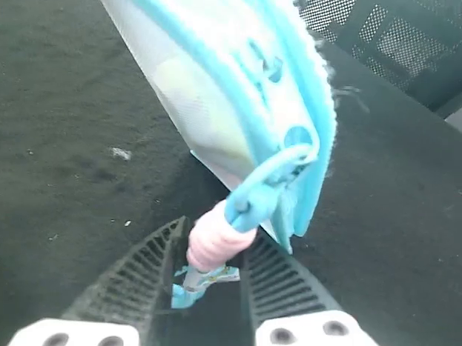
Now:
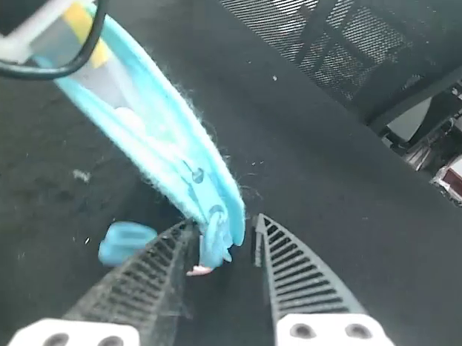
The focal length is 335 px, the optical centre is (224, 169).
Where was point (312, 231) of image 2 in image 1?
[391, 223]
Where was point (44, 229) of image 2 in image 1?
[80, 209]
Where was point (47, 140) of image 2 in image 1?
[85, 117]
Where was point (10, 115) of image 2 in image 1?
[46, 92]
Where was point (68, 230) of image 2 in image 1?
[106, 211]
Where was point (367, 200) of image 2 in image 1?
[452, 190]
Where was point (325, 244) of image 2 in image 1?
[408, 238]
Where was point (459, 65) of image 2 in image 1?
out of view
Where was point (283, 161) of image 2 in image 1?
[347, 145]
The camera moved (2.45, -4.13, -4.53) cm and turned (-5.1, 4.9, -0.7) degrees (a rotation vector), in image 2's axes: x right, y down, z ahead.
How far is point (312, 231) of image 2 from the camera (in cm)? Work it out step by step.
In image 1: (391, 223)
Lens distortion: small
Without the rotation = (391, 223) rotated by (5.1, -4.9, 0.7) degrees = (355, 193)
Shift in x = 355 - 312 = 43 px
Pixels from centre = 355 - 224 = 131 px
Depth = (focal length * move right - pixels from centre * move ahead) / shift = (335 * 2.45 - 131 * (-4.53)) / 43 = (820.75 - (-593.43)) / 43 = 1414.18 / 43 = 32.9 cm
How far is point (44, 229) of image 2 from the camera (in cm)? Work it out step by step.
In image 1: (80, 209)
Lens distortion: small
Without the rotation = (80, 209) rotated by (5.1, -4.9, 0.7) degrees = (45, 178)
Shift in y = 178 - 229 = -51 px
Pixels from centre = 178 - 169 = 9 px
Depth = (focal length * move down - pixels from centre * move ahead) / shift = (335 * (-4.13) - 9 * (-4.53)) / (-51) = (-1383.55 - (-40.77)) / (-51) = -1342.78 / (-51) = 26.3 cm
